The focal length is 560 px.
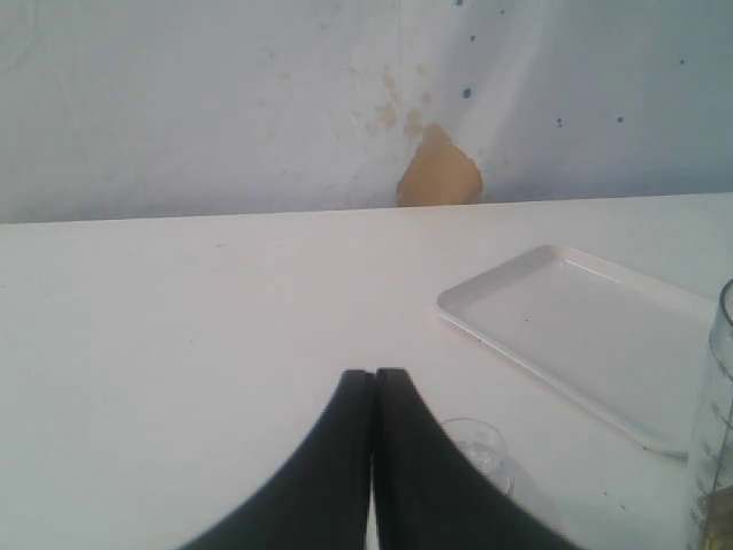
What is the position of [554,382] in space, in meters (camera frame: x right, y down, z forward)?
(0.130, 0.074, 0.400)

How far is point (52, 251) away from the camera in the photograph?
0.670 m

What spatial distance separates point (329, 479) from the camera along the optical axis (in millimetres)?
77

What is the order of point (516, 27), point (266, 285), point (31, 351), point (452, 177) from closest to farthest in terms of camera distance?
point (31, 351) → point (266, 285) → point (516, 27) → point (452, 177)

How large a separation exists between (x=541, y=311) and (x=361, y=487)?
0.440 m

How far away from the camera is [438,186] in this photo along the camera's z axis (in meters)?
0.741

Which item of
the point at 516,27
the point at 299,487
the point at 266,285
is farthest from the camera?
the point at 516,27

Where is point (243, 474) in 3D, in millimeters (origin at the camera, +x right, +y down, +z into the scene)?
(-75, 121, 353)

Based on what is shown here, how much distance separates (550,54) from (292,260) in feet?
1.243

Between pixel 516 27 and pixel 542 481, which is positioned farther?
pixel 516 27

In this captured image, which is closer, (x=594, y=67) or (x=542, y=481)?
(x=542, y=481)

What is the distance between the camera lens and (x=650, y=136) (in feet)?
2.273

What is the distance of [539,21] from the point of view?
0.631 m

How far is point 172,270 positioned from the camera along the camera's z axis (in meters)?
0.605

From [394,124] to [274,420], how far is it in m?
0.436

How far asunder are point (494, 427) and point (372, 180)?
0.437m

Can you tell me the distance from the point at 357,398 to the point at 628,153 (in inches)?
27.98

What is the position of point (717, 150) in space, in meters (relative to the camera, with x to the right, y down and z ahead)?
(0.431, -0.154, 0.699)

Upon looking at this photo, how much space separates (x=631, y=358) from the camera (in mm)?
430

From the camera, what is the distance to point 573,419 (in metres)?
0.376

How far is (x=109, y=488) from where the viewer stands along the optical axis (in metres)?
0.351

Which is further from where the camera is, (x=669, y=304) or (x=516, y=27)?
(x=516, y=27)

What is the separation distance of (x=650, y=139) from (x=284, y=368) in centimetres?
53.8
